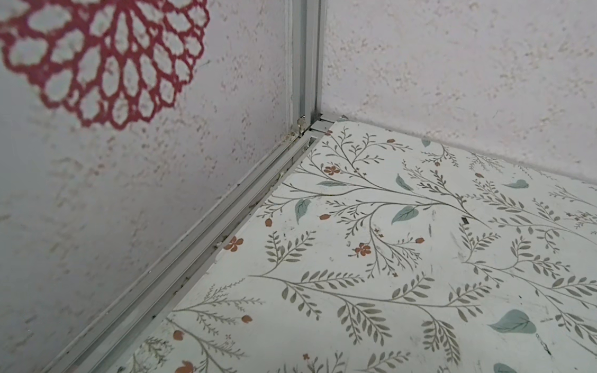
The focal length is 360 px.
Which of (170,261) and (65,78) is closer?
(65,78)

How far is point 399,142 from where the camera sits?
418 mm

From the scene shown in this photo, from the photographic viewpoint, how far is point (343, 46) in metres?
0.461

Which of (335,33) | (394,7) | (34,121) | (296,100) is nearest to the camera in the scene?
(34,121)

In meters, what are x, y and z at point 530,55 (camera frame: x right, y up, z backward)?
(0.246, 0.130, -0.364)

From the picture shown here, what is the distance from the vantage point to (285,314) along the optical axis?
24.8 cm

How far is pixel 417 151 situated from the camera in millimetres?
402

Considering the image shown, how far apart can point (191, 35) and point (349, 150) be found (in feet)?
0.629

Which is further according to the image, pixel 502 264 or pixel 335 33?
pixel 335 33

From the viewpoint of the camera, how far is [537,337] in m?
0.228

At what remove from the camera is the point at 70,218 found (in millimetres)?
257

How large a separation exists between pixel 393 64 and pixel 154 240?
32.9cm

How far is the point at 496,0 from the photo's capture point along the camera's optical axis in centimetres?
35.7

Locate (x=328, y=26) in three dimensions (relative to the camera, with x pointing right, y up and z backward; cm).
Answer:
(4.0, 18.9, -45.7)

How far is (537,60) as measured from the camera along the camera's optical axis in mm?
364

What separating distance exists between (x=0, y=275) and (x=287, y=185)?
219 millimetres

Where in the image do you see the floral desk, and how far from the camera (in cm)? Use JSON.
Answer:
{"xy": [391, 270], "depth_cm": 27.4}

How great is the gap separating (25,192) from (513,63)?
0.444 metres
